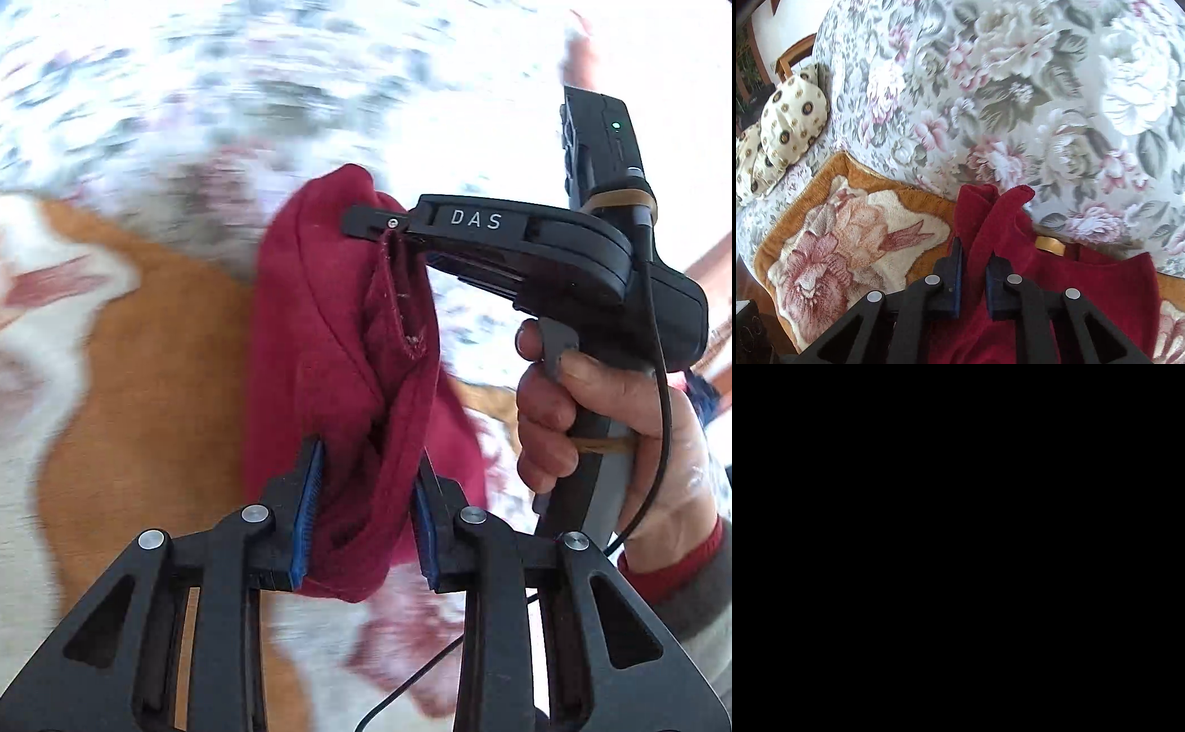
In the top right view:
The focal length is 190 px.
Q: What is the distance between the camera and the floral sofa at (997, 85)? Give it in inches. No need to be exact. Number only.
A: 8
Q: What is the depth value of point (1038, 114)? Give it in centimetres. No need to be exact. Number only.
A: 18
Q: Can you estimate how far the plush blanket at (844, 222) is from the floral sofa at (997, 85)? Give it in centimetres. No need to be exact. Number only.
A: 38
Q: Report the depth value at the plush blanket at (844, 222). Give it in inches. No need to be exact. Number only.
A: 13
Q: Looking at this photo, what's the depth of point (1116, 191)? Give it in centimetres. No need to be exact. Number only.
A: 16
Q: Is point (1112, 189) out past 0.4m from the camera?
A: no
